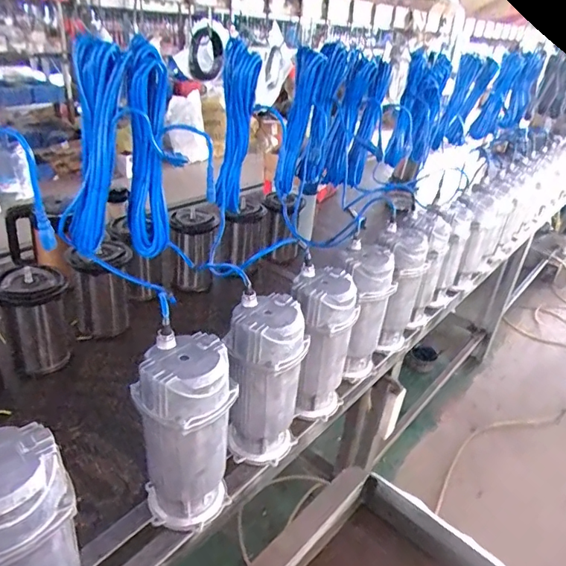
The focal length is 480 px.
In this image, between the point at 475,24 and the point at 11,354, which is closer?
the point at 11,354

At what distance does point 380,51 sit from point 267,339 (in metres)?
1.093

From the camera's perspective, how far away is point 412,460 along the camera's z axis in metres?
1.965

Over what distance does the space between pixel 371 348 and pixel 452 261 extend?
429mm

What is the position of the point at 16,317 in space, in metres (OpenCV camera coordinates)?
(-0.546, 0.071, 0.981)

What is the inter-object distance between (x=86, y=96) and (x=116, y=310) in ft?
2.070

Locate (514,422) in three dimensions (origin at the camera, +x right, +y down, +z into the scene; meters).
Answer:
(1.106, 0.666, 2.286)

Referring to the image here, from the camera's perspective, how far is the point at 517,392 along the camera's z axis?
8.331 ft

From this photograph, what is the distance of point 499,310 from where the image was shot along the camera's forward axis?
100.89 inches

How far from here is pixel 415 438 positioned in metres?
2.051

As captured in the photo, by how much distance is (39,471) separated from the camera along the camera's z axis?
0.495m

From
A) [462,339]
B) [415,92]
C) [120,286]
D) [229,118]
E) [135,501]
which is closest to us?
[135,501]

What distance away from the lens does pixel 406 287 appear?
1.122 m

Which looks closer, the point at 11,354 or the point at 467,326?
the point at 11,354

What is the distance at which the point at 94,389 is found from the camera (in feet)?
3.460

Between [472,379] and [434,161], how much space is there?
1.142 m

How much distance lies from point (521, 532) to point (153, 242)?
1.700 meters

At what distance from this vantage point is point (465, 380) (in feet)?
8.121

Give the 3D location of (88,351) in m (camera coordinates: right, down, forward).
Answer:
(-0.448, 0.158, 1.102)

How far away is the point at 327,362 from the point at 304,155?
661 millimetres

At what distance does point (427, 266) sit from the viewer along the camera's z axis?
115.3cm

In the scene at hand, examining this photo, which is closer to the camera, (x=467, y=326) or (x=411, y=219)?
(x=411, y=219)

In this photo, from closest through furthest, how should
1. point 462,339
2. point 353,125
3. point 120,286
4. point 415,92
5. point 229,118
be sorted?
point 229,118, point 120,286, point 353,125, point 415,92, point 462,339
